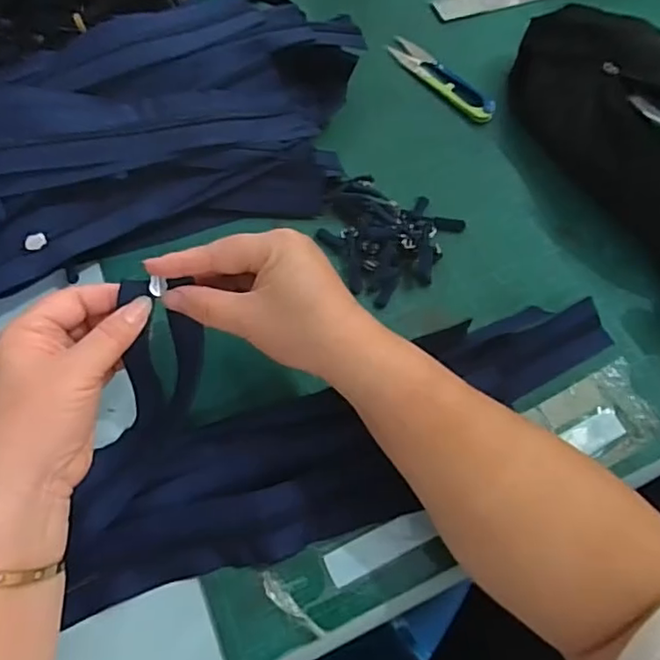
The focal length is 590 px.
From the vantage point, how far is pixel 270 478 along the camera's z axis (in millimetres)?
363

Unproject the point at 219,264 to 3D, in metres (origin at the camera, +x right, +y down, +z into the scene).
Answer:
(-0.062, -0.038, 0.332)

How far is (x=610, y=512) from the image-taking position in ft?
1.029

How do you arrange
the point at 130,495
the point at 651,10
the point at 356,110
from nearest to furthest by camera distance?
the point at 130,495 < the point at 356,110 < the point at 651,10

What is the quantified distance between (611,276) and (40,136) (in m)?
0.418

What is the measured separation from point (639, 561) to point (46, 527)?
0.297 meters

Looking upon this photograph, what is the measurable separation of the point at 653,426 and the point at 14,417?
38.8 cm

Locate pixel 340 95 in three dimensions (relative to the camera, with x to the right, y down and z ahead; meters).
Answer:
(0.010, -0.203, 0.495)

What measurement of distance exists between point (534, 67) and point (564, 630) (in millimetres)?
409

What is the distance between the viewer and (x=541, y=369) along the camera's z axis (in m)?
0.414

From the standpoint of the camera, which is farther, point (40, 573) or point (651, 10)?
point (651, 10)

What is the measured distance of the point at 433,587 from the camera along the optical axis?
365mm

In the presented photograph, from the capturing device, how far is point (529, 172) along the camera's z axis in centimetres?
48.1

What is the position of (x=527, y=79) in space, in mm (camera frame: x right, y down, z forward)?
(167, -212, 484)

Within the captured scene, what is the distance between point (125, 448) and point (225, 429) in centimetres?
6.7

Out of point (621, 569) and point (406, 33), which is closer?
point (621, 569)

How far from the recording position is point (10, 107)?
15.19 inches

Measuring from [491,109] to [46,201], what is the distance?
1.195 ft

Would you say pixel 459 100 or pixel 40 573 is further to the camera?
pixel 459 100

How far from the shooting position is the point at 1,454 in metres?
0.289

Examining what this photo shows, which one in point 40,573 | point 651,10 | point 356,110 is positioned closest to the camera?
point 40,573

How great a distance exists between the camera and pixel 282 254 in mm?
317

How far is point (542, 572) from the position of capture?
323mm
